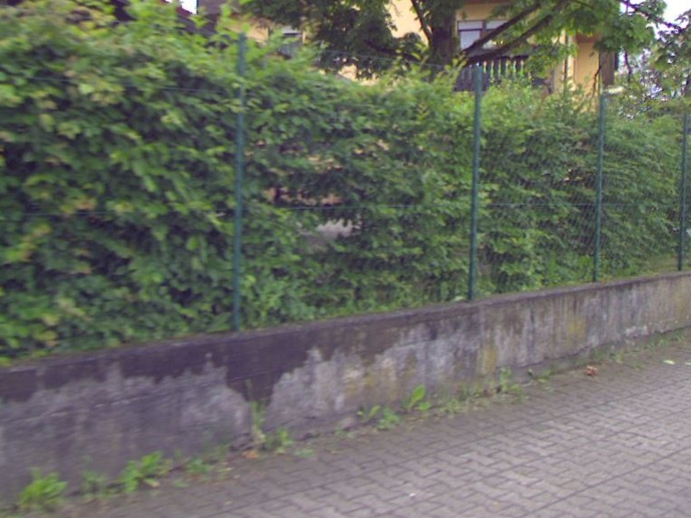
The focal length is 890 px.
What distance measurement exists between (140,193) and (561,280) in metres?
4.08

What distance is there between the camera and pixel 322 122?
17.8 feet

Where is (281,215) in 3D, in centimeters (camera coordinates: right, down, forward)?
(-41, -26, 560)

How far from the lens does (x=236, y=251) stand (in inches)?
190

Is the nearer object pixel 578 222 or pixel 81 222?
pixel 81 222

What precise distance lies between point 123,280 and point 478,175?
282cm

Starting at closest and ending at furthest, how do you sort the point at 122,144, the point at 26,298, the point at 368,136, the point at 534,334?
1. the point at 26,298
2. the point at 122,144
3. the point at 368,136
4. the point at 534,334

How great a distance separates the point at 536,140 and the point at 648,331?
203 centimetres

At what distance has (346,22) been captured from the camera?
48.6 ft

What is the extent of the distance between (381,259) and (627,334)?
2910 millimetres

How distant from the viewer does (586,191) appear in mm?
8457

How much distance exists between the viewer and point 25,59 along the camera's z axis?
13.7 feet

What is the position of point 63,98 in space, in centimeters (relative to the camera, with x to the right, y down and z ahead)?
(-142, -78, 436)

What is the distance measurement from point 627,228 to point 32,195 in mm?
6429

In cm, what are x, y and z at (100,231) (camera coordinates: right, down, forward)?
(-128, -14, 455)

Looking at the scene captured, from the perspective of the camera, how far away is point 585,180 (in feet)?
30.6

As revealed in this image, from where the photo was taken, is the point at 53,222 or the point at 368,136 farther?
the point at 368,136

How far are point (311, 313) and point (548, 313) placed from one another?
2295 millimetres

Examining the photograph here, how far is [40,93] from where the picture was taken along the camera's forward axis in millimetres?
4225

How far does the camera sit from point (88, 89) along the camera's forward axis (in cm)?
442

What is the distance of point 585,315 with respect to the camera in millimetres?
7478

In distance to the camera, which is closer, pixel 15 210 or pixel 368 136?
pixel 15 210

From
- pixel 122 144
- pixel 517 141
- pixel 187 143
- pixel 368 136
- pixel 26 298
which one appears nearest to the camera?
pixel 26 298
